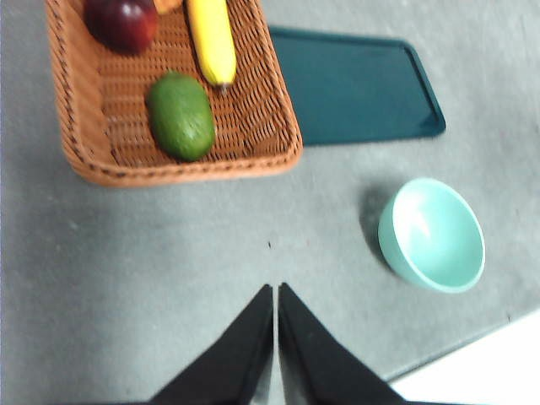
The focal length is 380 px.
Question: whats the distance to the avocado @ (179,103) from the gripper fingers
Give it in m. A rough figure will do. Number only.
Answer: 0.24

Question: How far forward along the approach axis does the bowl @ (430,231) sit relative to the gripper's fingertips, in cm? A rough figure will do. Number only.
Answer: 32

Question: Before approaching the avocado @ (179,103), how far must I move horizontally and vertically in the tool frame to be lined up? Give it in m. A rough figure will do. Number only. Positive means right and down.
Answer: (-0.08, -0.04)

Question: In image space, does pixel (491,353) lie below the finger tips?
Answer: yes

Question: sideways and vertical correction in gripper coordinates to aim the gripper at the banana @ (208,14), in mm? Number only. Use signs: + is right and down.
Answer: (-69, -113)

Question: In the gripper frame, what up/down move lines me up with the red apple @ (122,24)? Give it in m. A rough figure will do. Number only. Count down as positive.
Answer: -0.10

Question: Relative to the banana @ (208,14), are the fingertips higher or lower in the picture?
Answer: lower

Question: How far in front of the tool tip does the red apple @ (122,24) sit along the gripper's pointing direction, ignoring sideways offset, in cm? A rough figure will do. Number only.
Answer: 26

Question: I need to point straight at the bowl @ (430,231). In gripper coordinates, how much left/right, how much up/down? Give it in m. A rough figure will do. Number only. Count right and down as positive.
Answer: (0.19, 0.13)

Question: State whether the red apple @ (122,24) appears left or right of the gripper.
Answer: left

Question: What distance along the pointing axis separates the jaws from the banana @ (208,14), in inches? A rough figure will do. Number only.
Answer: 13

